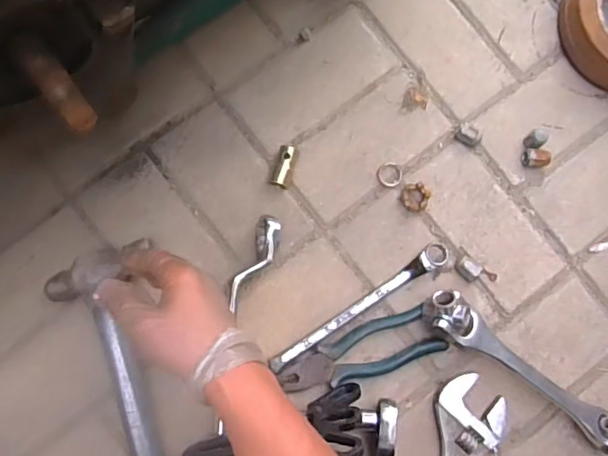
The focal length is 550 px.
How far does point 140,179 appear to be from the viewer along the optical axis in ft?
2.023

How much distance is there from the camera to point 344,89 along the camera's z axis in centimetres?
63.8

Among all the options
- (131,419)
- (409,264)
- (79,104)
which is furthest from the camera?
(409,264)

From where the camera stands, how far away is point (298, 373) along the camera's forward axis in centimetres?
57.8

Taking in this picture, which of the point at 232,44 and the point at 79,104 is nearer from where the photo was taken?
the point at 79,104

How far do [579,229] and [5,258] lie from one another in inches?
24.82

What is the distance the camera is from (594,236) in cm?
62.6

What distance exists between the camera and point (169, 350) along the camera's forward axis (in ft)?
1.243

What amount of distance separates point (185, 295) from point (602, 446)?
45.5 cm

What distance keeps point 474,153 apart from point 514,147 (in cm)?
4.7

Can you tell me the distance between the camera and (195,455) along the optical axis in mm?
532

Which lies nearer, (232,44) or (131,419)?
(131,419)

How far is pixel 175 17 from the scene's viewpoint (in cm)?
54.9

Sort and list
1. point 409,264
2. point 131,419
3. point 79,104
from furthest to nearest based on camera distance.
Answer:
point 409,264 → point 131,419 → point 79,104

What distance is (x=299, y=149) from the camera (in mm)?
626

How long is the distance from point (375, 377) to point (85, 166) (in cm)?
38.9

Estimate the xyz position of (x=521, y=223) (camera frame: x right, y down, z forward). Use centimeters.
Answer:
(24.6, -0.5, 62.5)

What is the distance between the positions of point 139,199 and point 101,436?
0.252 meters

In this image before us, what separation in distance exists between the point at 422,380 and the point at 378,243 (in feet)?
0.506

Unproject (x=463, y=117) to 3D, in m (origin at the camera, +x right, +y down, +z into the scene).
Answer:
(0.184, -0.128, 0.643)

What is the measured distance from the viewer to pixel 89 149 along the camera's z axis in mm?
610

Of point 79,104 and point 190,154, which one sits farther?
point 190,154

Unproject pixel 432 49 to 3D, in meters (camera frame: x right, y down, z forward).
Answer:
(0.151, -0.209, 0.649)
